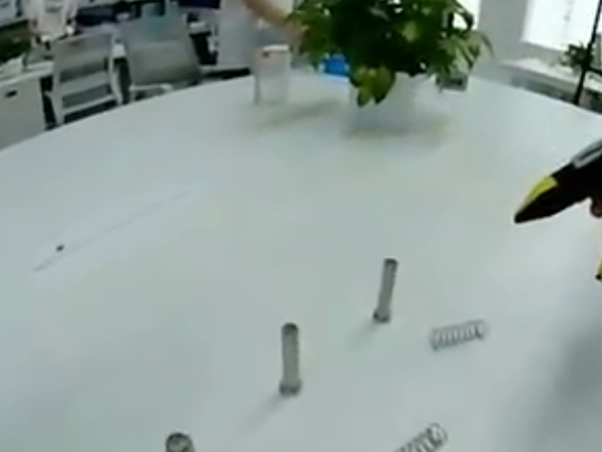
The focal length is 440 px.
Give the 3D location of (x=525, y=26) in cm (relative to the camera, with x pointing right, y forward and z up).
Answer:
(261.3, 449.4, 256.6)

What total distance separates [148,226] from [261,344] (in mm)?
250

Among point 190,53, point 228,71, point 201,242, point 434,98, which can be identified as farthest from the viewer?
point 190,53

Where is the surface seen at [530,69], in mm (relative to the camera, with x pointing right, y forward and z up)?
(1732, 2976, 1297)

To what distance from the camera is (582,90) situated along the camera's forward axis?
2370mm

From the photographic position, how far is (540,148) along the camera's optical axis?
2.870 ft

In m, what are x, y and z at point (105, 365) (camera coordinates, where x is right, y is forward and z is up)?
(-0.160, 0.316, -0.105)

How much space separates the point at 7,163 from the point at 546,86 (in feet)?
11.729

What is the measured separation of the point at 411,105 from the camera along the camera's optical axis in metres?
0.866

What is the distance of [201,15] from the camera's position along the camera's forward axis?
17.524 ft

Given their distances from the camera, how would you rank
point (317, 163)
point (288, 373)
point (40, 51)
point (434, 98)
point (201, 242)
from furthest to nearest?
point (40, 51) > point (434, 98) > point (317, 163) > point (201, 242) > point (288, 373)

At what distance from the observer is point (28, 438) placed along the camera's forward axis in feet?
0.811

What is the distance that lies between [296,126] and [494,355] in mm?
659

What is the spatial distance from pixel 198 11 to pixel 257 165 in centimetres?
556.8

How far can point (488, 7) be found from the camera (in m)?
4.720

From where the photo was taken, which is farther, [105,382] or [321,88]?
[321,88]

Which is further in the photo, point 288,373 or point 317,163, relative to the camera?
point 317,163

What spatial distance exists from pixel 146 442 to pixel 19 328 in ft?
0.647

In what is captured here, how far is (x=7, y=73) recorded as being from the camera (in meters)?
2.709

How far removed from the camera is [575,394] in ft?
0.926

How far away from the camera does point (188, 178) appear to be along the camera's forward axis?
2.103 feet

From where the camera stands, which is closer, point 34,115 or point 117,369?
point 117,369

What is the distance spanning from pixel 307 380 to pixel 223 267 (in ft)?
0.553
